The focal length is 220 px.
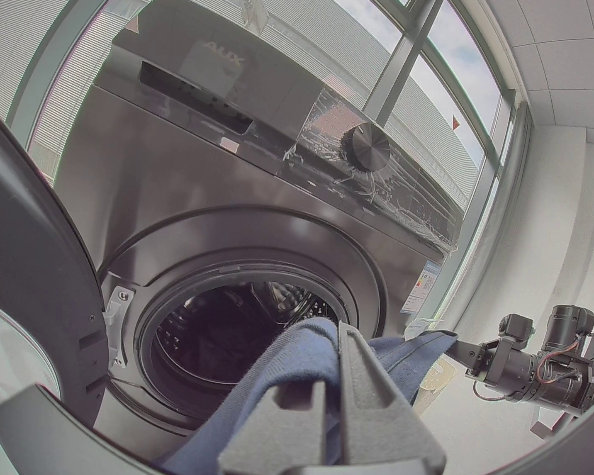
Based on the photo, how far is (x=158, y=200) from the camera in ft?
0.625

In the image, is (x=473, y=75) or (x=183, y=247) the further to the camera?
(x=473, y=75)

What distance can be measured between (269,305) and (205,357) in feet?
0.811

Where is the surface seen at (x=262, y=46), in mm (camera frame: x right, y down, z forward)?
(-42, -190, 167)

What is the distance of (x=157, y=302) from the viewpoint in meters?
0.222

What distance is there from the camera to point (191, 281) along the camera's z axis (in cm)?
22.8

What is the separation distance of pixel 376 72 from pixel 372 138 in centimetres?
118.6

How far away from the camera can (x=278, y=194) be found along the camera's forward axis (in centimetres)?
22.4

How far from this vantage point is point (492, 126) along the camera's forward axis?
4.818 ft

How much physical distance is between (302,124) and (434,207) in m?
0.255

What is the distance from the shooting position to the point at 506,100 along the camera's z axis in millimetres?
1368

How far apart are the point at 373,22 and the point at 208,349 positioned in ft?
5.443

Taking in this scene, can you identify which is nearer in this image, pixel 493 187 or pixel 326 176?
pixel 326 176

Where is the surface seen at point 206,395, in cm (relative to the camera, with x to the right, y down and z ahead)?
(-17.2, 29.1, 34.0)

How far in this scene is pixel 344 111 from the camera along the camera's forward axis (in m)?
0.215

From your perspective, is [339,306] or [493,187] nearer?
[339,306]

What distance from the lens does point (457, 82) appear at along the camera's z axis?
3.534 ft

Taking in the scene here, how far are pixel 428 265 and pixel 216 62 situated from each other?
43.0cm

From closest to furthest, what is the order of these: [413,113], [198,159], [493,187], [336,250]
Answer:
[198,159] < [336,250] < [413,113] < [493,187]

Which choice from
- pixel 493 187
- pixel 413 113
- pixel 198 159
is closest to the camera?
pixel 198 159

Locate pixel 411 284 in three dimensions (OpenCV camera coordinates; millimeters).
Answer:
(201, 88, 348)

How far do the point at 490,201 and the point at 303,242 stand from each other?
240.1 cm

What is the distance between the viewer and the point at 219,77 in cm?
16.2
